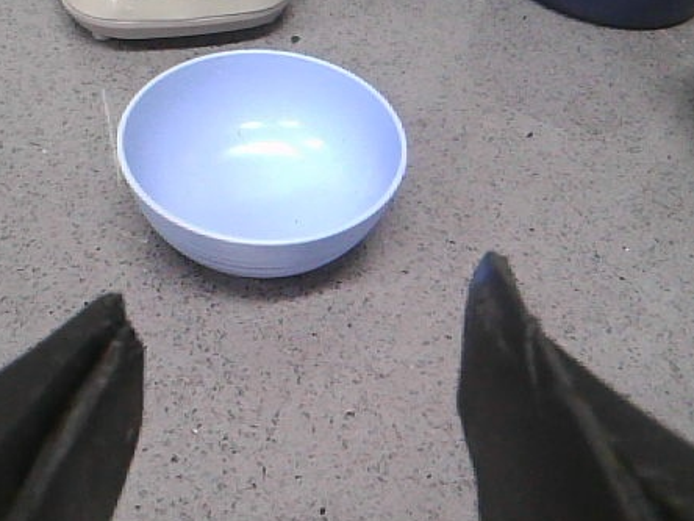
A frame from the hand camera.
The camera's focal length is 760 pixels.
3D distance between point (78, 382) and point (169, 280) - 27 cm
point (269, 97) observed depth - 40 cm
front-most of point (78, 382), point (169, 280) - point (78, 382)
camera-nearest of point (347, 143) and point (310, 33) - point (347, 143)
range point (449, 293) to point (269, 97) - 14 cm
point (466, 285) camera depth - 38 cm
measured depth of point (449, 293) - 37 cm
